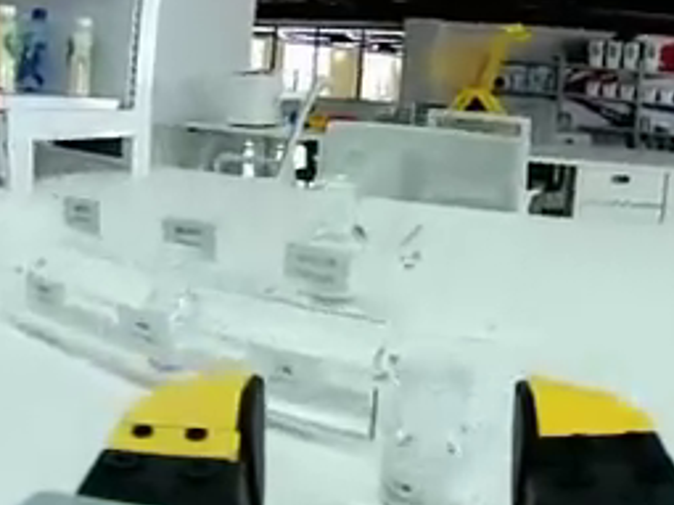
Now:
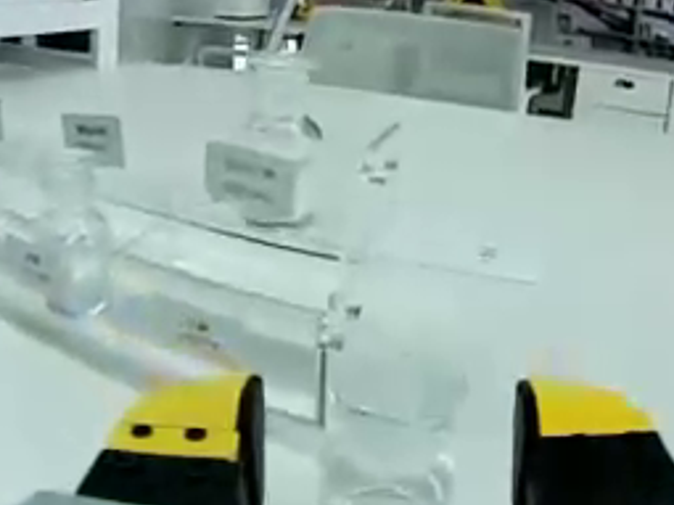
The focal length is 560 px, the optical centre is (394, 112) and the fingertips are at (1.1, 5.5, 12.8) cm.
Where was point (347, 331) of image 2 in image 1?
[389, 372]
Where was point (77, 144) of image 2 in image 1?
[175, 240]
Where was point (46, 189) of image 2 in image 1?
[144, 275]
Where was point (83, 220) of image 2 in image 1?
[179, 299]
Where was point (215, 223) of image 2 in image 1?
[281, 297]
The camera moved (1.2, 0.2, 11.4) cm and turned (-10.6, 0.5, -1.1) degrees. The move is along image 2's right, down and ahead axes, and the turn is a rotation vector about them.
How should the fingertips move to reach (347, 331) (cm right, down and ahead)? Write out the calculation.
Same point in image 1: (389, 372)
Lens distortion: too large to triangulate
Depth by eye: about 24.0 cm
Right of the camera: about -2.1 cm
Down from the camera: about 10.0 cm
Offset = (right, down, depth) - fingertips = (-2.1, 10.0, 24.0) - (1.1, 5.5, 12.8) = (-3.2, 4.5, 11.2) cm
Would the fingertips close on that exact spot? no
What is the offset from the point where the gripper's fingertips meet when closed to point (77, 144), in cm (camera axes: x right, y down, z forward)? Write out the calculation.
Same point in image 1: (175, 240)
Lens distortion: too large to triangulate
Depth by eye: about 28.9 cm
Right of the camera: about -18.5 cm
Down from the camera: about 1.8 cm
Offset = (right, down, depth) - fingertips = (-18.5, 1.8, 28.9) - (1.1, 5.5, 12.8) = (-19.6, -3.7, 16.1) cm
Would the fingertips close on that exact spot? no
